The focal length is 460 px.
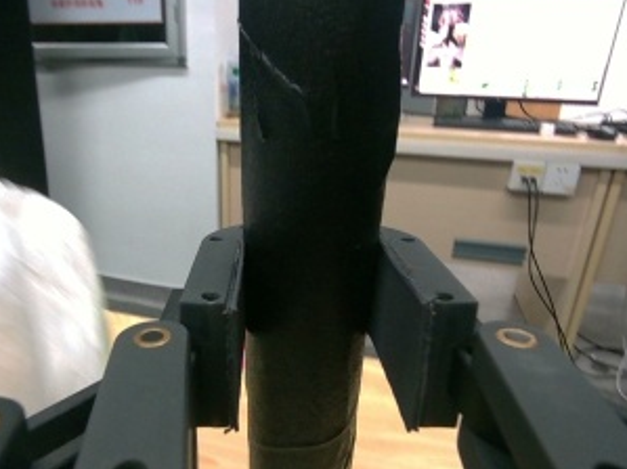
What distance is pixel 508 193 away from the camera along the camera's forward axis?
1.415 meters

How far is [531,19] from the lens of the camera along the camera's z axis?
155.8 centimetres

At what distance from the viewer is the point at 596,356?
160.3 centimetres

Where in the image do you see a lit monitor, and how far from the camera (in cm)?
(519,40), 158.6 cm

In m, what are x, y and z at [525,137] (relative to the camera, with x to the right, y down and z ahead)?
(0.628, -0.292, 1.424)

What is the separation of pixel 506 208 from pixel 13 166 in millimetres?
1563

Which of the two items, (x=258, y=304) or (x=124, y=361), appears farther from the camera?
(x=258, y=304)

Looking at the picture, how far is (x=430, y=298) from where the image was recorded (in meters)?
0.076

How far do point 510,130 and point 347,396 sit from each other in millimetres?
1582

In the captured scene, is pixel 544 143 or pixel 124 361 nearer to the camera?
pixel 124 361

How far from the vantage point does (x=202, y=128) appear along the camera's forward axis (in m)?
1.533

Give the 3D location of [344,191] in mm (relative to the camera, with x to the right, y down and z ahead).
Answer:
(5, -8, 81)

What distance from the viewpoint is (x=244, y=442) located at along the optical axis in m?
0.392

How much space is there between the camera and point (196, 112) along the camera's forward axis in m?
1.519

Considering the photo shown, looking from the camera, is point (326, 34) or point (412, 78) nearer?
point (326, 34)

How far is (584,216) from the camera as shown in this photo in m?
1.393

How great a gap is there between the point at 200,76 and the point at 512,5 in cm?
105.5

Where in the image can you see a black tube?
[319, 149]

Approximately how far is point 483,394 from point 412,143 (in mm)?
1409
